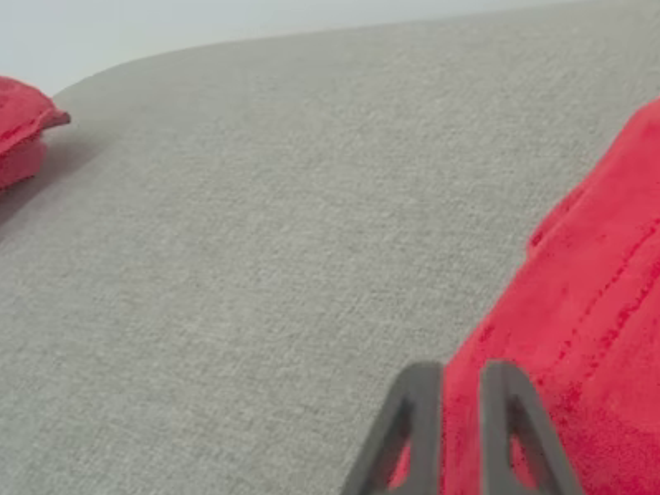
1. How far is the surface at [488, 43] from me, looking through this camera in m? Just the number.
0.309
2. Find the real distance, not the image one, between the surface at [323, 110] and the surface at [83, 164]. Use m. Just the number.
0.128
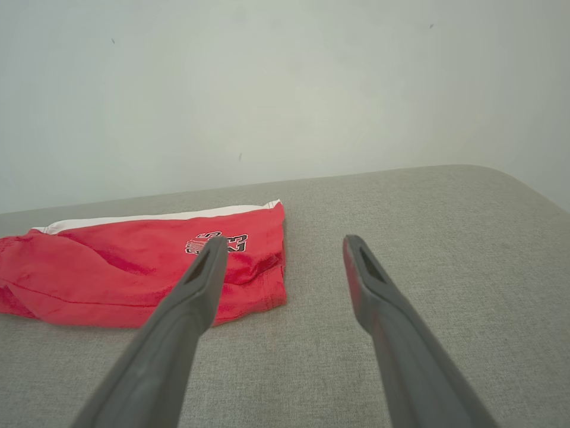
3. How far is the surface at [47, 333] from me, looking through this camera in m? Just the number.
0.245
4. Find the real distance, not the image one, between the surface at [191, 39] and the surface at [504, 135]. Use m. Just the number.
0.617
